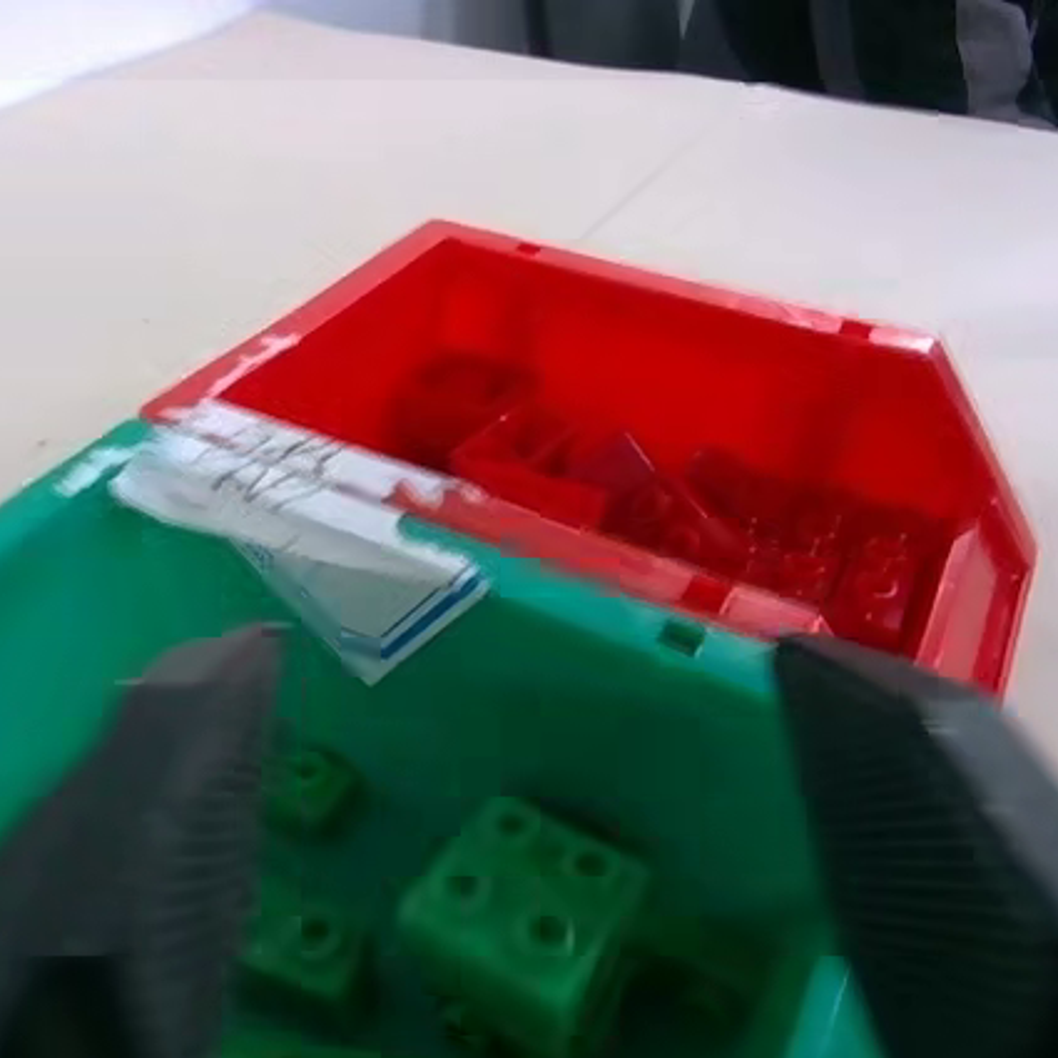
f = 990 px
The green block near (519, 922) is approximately four centimetres in width.
